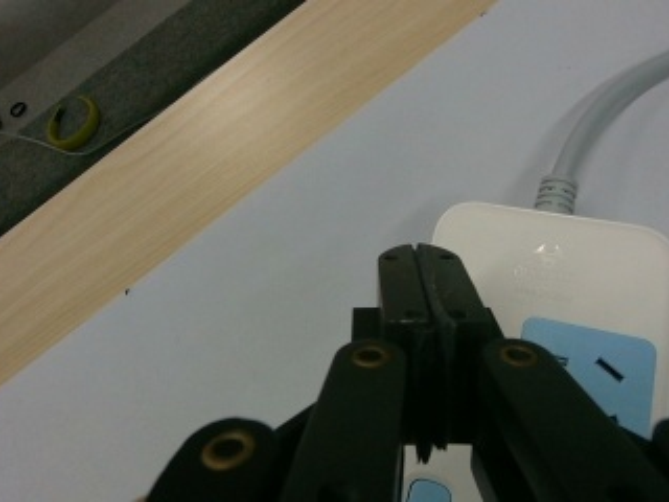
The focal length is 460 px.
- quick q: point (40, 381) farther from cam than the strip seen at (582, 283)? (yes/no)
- yes
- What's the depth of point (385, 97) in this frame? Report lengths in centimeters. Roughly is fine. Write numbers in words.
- twenty-one centimetres
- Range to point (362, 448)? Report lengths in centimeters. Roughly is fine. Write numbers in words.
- five centimetres
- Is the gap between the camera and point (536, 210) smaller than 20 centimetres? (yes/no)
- yes
